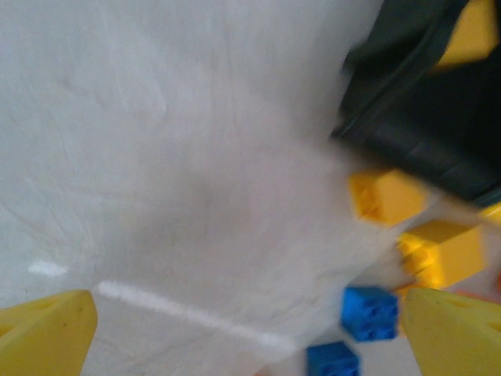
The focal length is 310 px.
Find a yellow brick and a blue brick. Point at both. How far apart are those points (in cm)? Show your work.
Yellow brick: pixel (387, 197), depth ≈ 18.3 cm
Blue brick: pixel (331, 359), depth ≈ 20.3 cm
Difference in the image plane ≈ 11.2 cm
Depth difference = 20.3 − 18.3 = 2.0 cm
Straight-line distance = √(difference in the image plane² + depth difference²) = √(11.2² + 2.0²) = 11.4 cm
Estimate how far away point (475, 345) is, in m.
0.065
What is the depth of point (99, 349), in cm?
18.1
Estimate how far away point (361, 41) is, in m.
0.202
